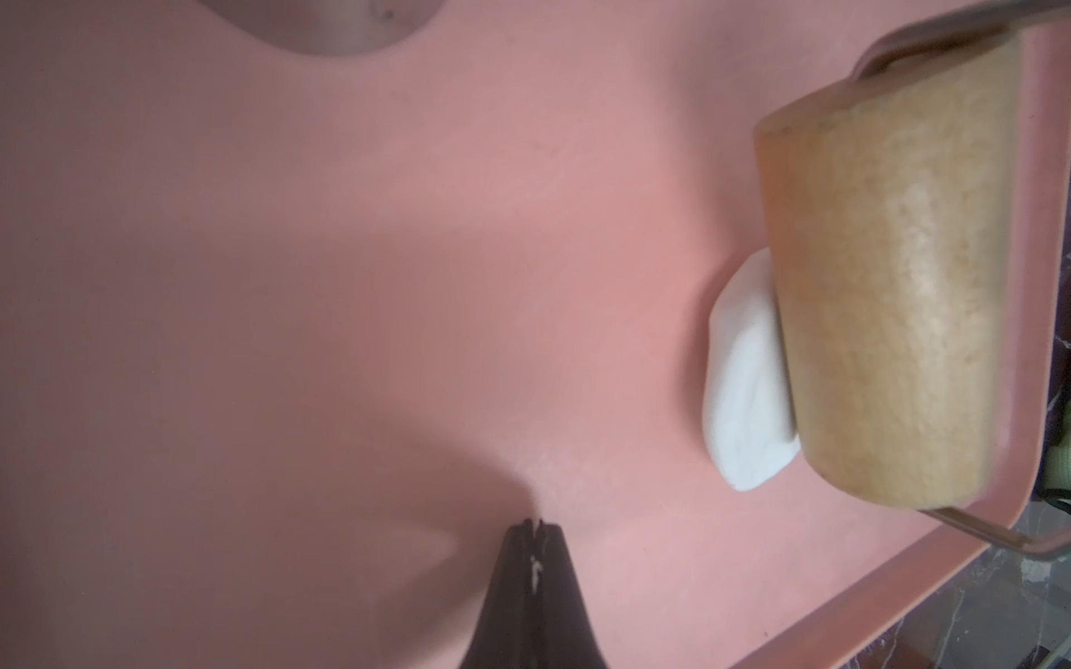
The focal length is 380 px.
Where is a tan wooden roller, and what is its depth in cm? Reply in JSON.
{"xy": [887, 159], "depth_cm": 6.6}
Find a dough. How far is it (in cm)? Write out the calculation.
Location: (749, 426)
Edge pixels: (727, 283), (759, 485)
Apparent span = √((759 - 727)² + (485 - 283)²) = 205 px
Physical span ≈ 5.8 cm
Depth = focal length × physical span / apparent span = 380 × 5.8 / 205 = 10.8 cm
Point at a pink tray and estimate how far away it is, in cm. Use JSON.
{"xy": [362, 282], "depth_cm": 7.7}
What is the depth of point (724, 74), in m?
0.10
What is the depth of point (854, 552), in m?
0.16
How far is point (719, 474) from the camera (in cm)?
12.3
